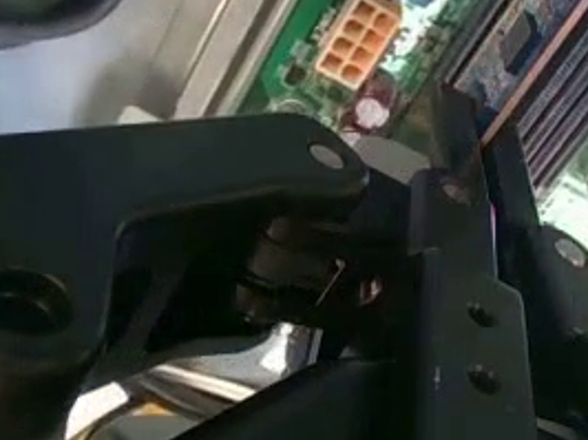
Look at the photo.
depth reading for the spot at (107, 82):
211 millimetres
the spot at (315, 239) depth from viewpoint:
109 millimetres
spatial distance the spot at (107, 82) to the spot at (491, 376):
149 millimetres
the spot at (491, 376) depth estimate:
83 millimetres
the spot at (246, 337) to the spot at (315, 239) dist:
14 millimetres
